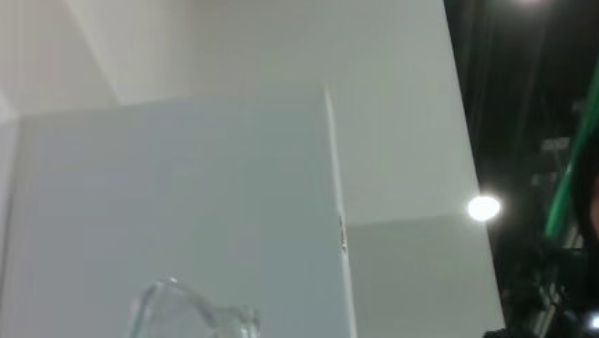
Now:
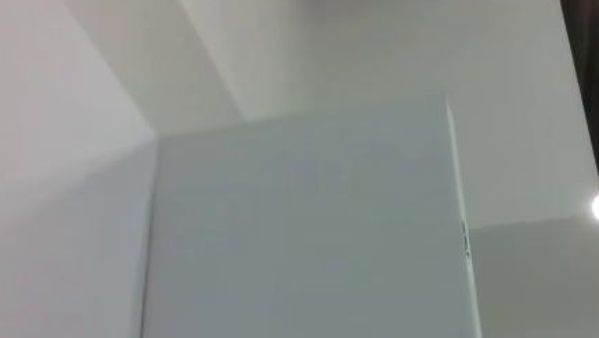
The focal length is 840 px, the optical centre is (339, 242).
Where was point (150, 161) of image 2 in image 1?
[9, 143]
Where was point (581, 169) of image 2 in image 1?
[460, 170]
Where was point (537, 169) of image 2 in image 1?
[418, 168]
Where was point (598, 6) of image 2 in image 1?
[480, 12]
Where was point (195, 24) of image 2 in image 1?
[67, 1]
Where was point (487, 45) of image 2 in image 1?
[373, 42]
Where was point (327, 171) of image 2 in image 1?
[202, 160]
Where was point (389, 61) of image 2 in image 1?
[275, 54]
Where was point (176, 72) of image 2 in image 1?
[43, 50]
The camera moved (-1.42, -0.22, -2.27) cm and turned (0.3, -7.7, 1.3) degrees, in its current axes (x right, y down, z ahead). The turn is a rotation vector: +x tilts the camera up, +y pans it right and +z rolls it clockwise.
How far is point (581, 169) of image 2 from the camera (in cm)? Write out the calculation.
Same point in image 1: (460, 170)
Lens distortion: small
With the camera's turn undone = (460, 170) rotated by (-0.3, 7.7, -1.3) degrees = (576, 168)
Shift in x = 576 − 581 = -5 px, too small to triangulate
Depth by eye ≈ 204.5 cm
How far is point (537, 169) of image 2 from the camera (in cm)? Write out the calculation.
Same point in image 1: (418, 168)
Lens distortion: small
With the camera's turn undone = (418, 168) rotated by (-0.3, 7.7, -1.3) degrees = (532, 168)
Shift in x = 532 − 537 = -5 px, too small to triangulate
Depth by eye ≈ 207.0 cm
